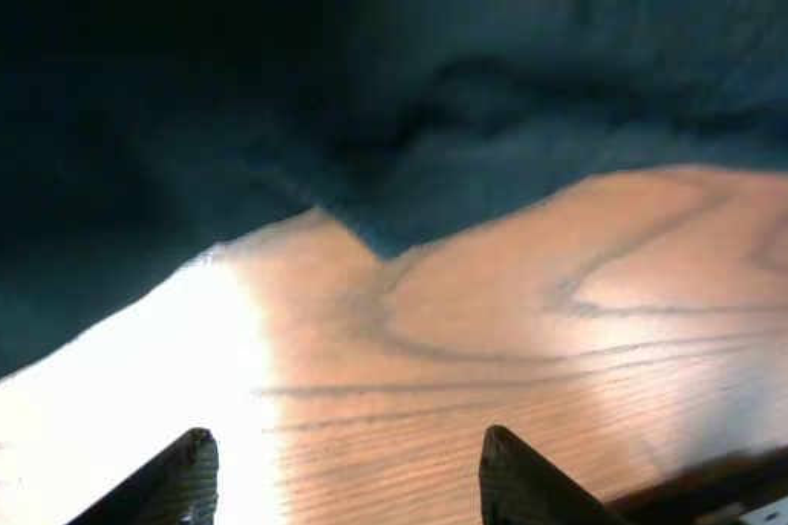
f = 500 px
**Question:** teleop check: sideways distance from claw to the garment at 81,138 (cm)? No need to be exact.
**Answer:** I'd say 7 cm to the left.

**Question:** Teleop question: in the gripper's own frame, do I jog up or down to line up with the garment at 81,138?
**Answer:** Go up.

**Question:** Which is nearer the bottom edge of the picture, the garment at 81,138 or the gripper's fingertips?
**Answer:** The gripper's fingertips are closer to the bottom edge than the garment at 81,138.

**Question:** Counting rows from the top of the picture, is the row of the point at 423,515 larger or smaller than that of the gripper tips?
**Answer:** The row number is larger for the point at 423,515.

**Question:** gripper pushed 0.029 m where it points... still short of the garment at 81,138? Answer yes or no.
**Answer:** yes

